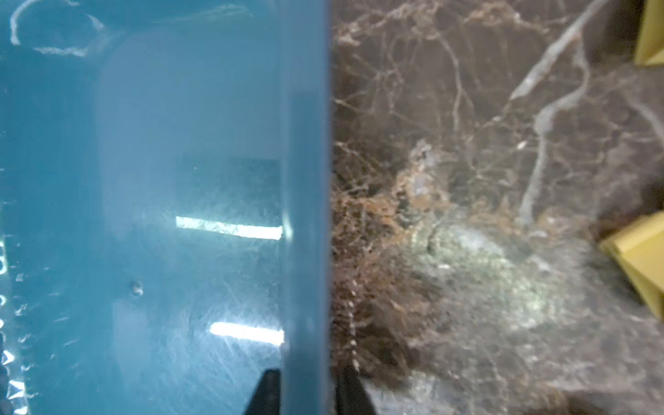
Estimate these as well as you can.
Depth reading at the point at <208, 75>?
About 10.2 cm
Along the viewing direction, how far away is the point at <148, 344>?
About 11.7 cm
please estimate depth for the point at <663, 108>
About 9.2 cm
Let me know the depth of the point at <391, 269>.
About 10.5 cm
